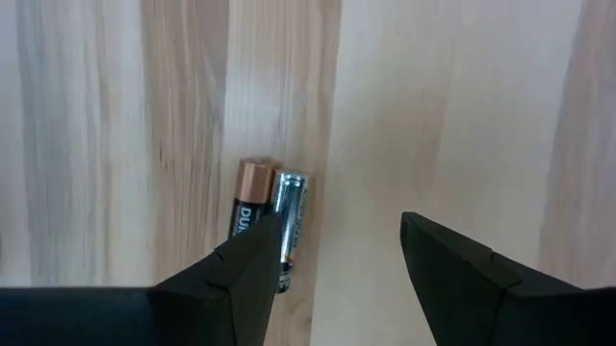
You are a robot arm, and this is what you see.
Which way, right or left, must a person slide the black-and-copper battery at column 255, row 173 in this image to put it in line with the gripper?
right
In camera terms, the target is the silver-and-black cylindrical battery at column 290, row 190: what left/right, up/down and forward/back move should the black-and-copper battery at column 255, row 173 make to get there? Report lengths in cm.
1.3 to the right, 0.6 down and 0.3 back
